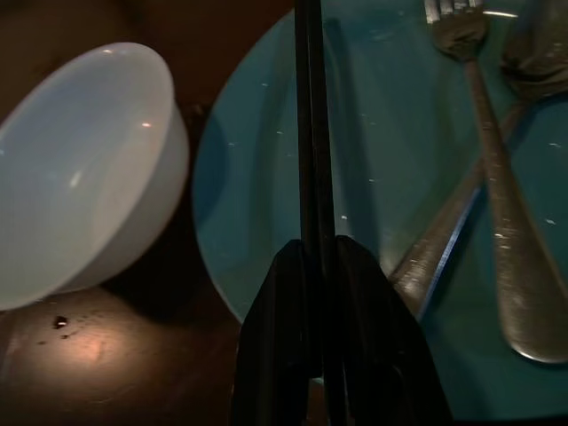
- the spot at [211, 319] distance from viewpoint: 14.9 centimeters.
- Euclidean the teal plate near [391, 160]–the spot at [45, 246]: 18.4 centimeters.
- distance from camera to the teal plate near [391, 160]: 14.3 centimeters.
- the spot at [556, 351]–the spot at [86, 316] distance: 18.9 centimeters.
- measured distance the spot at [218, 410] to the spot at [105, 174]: 14.0 centimeters.
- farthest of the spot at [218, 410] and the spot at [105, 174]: The spot at [105, 174].
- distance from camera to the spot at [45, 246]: 19.5 centimeters.
